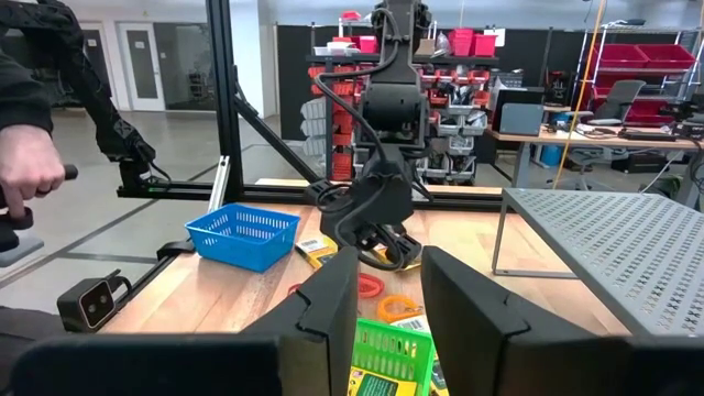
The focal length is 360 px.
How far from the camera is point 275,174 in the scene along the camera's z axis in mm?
3594

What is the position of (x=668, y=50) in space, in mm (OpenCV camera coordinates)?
(4013, -1918, 4487)

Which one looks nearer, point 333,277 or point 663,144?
point 333,277

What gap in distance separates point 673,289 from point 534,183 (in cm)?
351.8

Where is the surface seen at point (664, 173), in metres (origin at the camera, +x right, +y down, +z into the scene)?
(2.839, -0.245, 3.202)

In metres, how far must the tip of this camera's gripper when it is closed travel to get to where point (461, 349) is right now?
0.039

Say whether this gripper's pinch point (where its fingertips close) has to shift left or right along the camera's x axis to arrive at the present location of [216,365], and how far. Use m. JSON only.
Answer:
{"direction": "left", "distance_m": 0.024}

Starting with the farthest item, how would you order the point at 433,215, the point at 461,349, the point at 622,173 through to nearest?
the point at 622,173 > the point at 433,215 > the point at 461,349

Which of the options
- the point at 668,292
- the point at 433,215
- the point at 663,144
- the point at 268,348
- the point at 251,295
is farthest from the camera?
the point at 663,144

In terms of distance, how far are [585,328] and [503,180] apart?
3433 mm

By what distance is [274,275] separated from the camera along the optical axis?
1.738 ft

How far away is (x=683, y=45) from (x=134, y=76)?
24.079 feet

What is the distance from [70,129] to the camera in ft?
17.935

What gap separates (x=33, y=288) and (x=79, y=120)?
4.526 m

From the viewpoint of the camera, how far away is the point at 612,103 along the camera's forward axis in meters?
3.375

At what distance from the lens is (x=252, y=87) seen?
190.77 inches

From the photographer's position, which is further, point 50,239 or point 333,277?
point 50,239

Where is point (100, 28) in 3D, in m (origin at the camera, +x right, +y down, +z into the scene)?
(-3.394, -2.302, 4.688)

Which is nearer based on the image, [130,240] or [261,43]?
[130,240]

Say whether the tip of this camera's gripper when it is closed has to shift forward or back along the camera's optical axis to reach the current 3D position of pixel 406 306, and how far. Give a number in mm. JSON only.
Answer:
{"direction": "forward", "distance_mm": 353}

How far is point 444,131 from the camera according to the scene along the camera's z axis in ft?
7.625

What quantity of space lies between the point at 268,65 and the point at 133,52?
1854 millimetres

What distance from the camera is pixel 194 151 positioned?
3938mm

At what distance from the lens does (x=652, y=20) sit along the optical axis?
4574 mm

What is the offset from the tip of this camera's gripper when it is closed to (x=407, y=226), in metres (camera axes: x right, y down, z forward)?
(0.097, 0.034, 0.606)

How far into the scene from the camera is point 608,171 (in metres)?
3.584

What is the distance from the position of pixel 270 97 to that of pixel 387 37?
4739 millimetres
